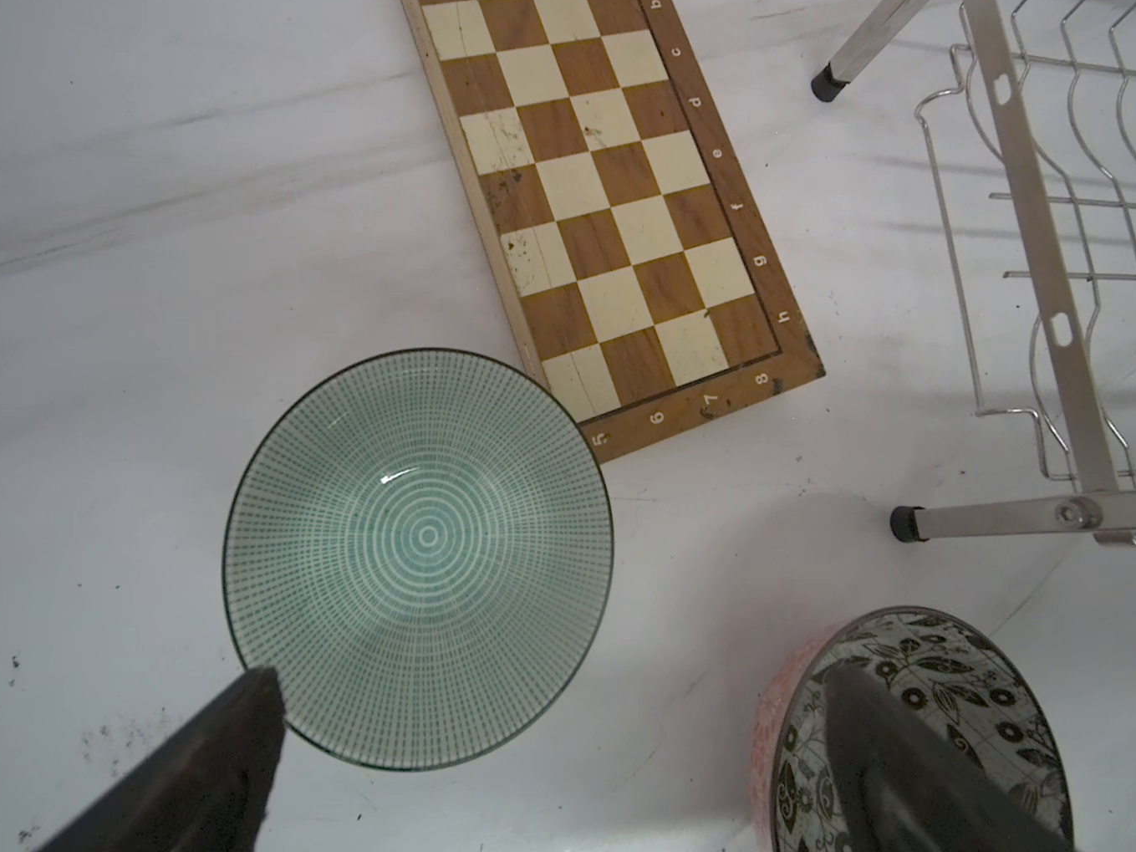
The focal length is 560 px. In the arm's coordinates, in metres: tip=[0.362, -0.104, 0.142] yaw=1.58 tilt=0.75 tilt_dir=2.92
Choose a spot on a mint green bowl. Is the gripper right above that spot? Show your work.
Mint green bowl: pixel (422, 557)
Going straight down, the gripper lands at: (483, 622)
Error right in the image: about -0.023 m
Error up in the image: about 0.020 m
Image right, in the arm's axes = (cos(yaw), sin(yaw)) = (cos(1.58), sin(1.58)) = (-0.009, 1.000)
Image up, in the arm's axes = (-sin(yaw), cos(yaw)) = (-1.000, -0.009)
Move = error right * image right + error up * image up = -0.023 * (-0.009, 1.000) + 0.020 * (-1.000, -0.009) = (-0.020, -0.023) m
New position = tip + move = (0.362, -0.104) + (-0.020, -0.023) = (0.342, -0.127) m
Distance to move = sqrt((-0.020)^2 + (-0.023)^2) = 0.030 m
Lined up (within 0.02 m)? 0.030 >= 0.02, so no
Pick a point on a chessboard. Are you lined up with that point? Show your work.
Chessboard: pixel (595, 155)
Going straight down, the gripper lands at: (483, 622)
Error right in the image: about 0.043 m
Error up in the image: about 0.176 m
Image right, in the arm's axes = (cos(yaw), sin(yaw)) = (cos(1.58), sin(1.58)) = (-0.009, 1.000)
Image up, in the arm's axes = (-sin(yaw), cos(yaw)) = (-1.000, -0.009)
Move = error right * image right + error up * image up = 0.043 * (-0.009, 1.000) + 0.176 * (-1.000, -0.009) = (-0.176, 0.041) m
New position = tip + move = (0.362, -0.104) + (-0.176, 0.041) = (0.186, -0.063) m
Distance to move = sqrt((-0.176)^2 + 0.041^2) = 0.181 m
Lined up (within 0.02 m)? 0.181 >= 0.02, so no
